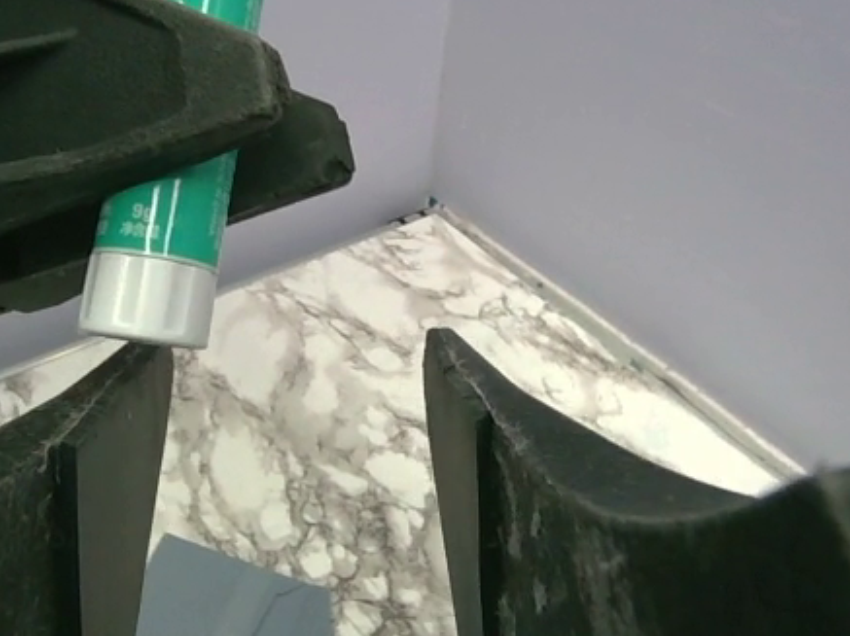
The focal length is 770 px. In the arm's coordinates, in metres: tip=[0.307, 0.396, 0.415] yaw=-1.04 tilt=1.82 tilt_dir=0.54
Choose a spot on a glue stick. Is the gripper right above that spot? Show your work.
Glue stick: pixel (152, 273)
Going straight down, the gripper lands at: (298, 348)
Error right in the picture ≈ -0.020 m
Error up in the picture ≈ -0.024 m (measured in the arm's xy plane; from this camera angle, the point appears above the landing spot)
Picture right, in the arm's axes = (cos(yaw), sin(yaw)) = (cos(-1.04), sin(-1.04)) = (0.506, -0.862)
Picture up, in the arm's axes = (-sin(yaw), cos(yaw)) = (0.862, 0.506)
Move = error right * picture right + error up * picture up = -0.020 * (0.506, -0.862) + (-0.024) * (0.862, 0.506) = (-0.031, 0.005) m
New position = tip + move = (0.307, 0.396) + (-0.031, 0.005) = (0.276, 0.401) m
Distance to move = sqrt((-0.031)^2 + 0.005^2) = 0.031 m
Lined up (within 0.02 m)? 0.031 >= 0.02, so no
